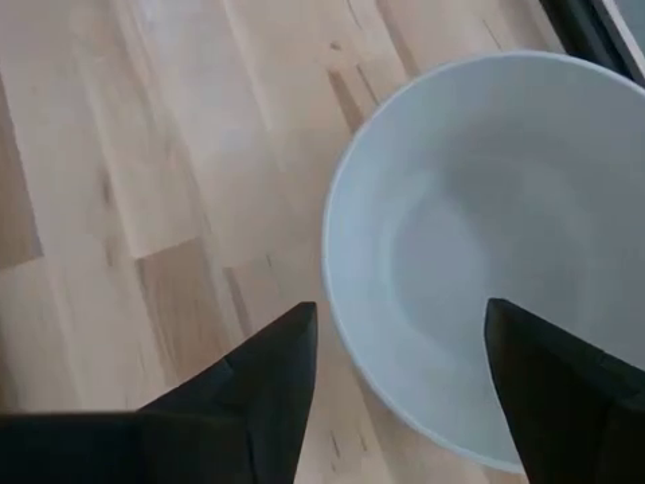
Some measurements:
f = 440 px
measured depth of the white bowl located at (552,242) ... 23.0 centimeters.
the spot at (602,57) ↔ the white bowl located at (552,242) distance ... 11.1 centimeters.
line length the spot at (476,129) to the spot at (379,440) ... 16.5 centimeters.
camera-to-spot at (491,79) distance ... 19.3 centimeters.
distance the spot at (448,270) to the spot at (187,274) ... 14.0 centimeters.
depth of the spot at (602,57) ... 23.4 centimeters.
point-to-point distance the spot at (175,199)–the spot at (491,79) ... 17.5 centimeters.
